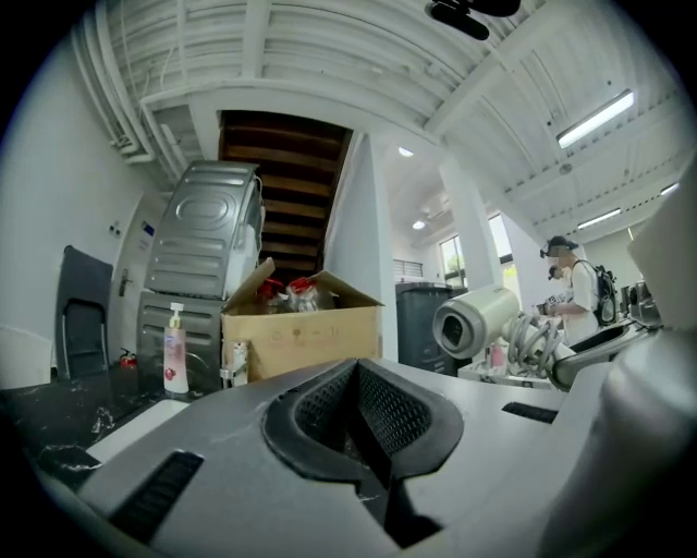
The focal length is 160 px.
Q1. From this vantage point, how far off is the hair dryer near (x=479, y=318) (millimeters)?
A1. 146

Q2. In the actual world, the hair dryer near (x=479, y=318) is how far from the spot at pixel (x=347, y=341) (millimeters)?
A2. 453

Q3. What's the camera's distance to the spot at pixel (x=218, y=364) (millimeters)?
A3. 581

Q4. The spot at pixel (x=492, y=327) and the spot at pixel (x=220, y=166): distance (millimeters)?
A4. 1362

